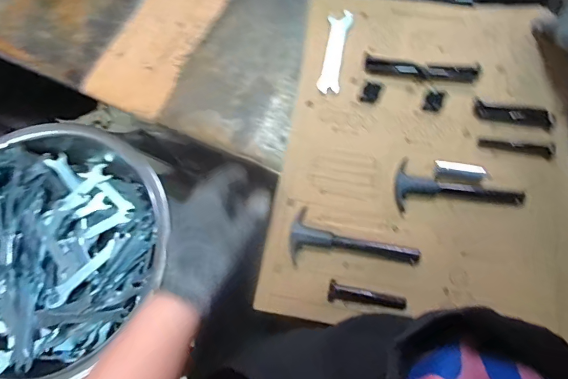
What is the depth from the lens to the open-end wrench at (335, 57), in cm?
49.0
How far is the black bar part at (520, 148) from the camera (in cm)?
43.7
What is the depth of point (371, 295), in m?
0.39
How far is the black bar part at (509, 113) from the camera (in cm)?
44.7
